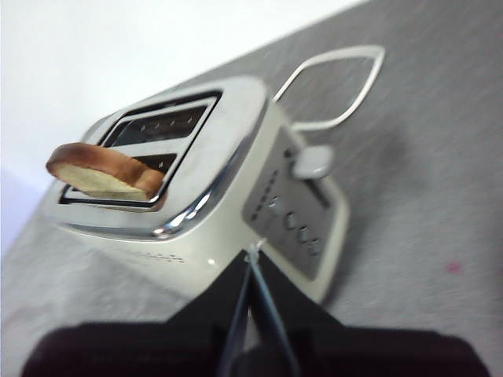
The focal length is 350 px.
From the camera's view, which side of the gripper is the grey lever button @ column 313, row 162 on, right or left? Answer: right
From the camera's view, which side of the gripper is the grey lever button @ column 313, row 162 on, right or left? Answer: right
